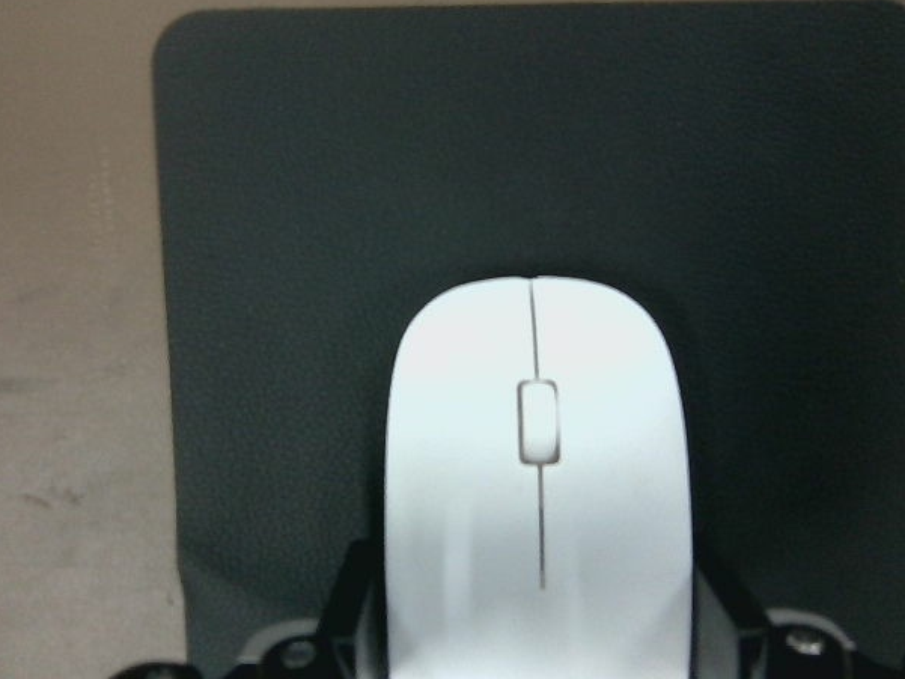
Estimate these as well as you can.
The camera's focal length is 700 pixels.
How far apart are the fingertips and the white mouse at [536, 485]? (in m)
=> 0.040
